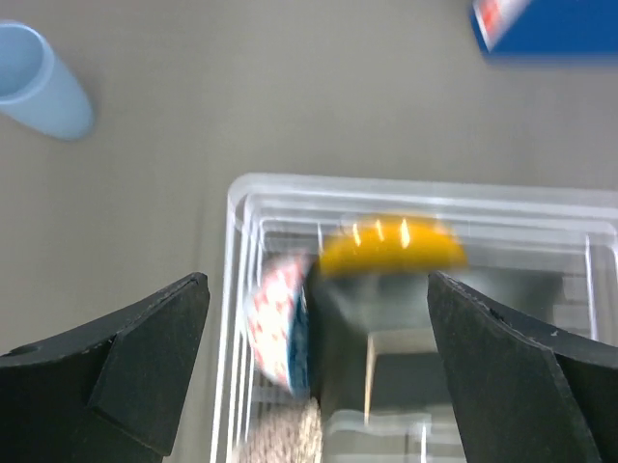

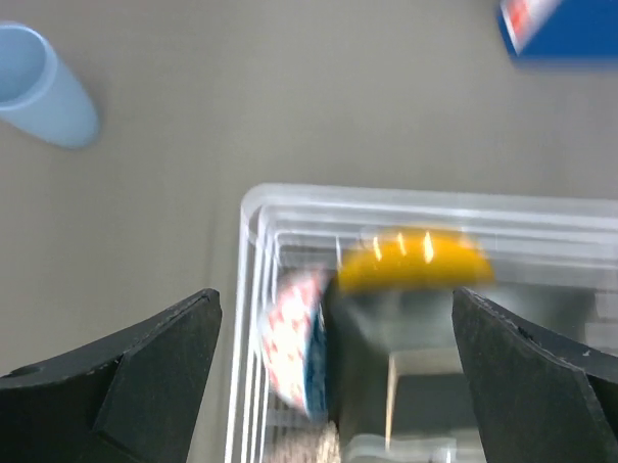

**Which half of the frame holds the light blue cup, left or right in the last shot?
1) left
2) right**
1

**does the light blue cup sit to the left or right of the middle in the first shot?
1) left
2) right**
1

